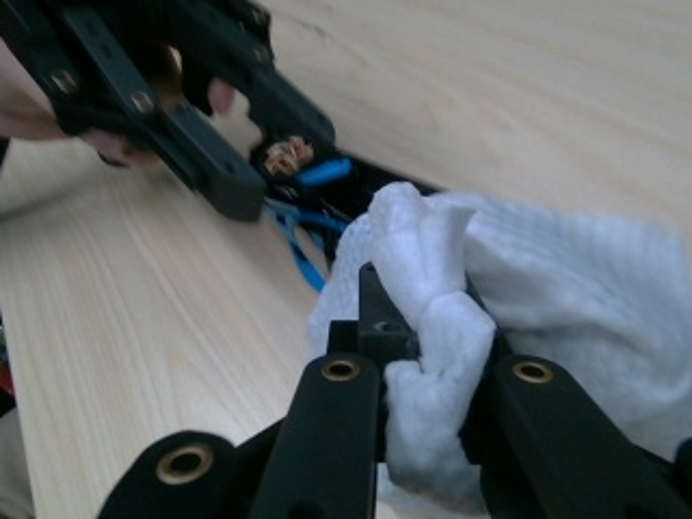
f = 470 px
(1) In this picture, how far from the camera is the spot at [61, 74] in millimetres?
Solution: I'd say 154 mm.
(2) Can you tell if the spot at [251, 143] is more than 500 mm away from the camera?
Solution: No.
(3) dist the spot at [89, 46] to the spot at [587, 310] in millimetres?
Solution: My estimate is 165 mm.
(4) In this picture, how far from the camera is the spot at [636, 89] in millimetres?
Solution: I'd estimate 217 mm.
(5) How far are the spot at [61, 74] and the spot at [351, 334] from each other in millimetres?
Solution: Just about 137 mm.
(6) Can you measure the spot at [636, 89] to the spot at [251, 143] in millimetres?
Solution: That's roughly 207 mm.
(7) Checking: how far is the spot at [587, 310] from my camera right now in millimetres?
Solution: That's 85 mm.
